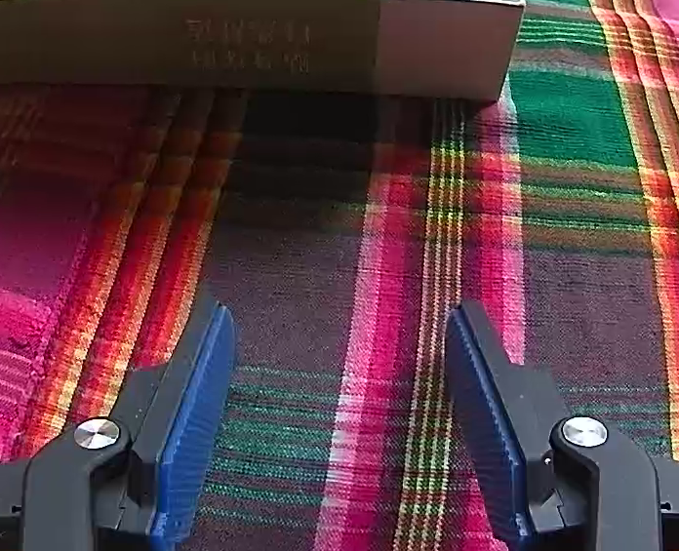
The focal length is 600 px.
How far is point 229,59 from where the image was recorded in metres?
0.15

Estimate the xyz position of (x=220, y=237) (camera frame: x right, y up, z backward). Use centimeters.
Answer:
(-2.9, 0.9, -14.4)

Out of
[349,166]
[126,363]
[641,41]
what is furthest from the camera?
[641,41]

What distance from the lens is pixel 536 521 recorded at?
0.07 meters

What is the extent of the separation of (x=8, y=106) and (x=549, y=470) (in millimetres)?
177

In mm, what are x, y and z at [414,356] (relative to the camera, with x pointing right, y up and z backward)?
(16, -18, -131)

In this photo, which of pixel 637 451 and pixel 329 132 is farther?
pixel 329 132

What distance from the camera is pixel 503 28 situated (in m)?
0.14

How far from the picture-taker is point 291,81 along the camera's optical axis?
162 millimetres

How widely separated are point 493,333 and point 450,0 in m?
0.08

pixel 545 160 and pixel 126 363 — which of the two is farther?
pixel 545 160

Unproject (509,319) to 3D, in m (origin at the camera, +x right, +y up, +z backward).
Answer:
(0.039, -0.011, -0.135)

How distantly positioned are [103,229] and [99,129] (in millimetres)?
35

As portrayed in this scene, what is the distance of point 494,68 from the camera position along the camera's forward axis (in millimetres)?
154

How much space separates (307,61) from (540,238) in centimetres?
7.7

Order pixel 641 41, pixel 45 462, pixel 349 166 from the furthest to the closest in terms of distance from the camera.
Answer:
pixel 641 41
pixel 349 166
pixel 45 462

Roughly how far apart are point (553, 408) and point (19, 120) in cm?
16.4

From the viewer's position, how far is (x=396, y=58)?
0.15 meters

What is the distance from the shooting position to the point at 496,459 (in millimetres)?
84

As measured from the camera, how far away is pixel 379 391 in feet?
0.42

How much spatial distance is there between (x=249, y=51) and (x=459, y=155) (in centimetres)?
6.3

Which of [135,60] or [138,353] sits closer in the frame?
[138,353]

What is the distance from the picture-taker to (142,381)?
0.09m
